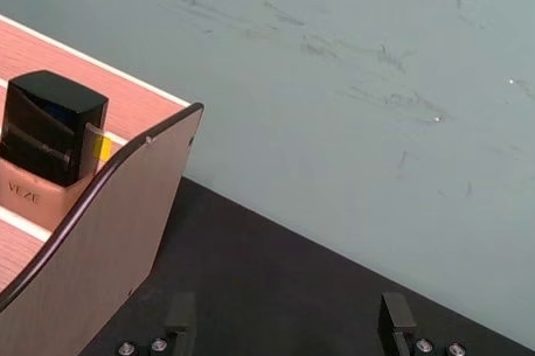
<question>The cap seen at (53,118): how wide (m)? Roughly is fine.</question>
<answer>0.04 m</answer>
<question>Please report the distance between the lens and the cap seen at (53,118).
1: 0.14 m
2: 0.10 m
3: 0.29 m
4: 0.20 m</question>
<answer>4</answer>
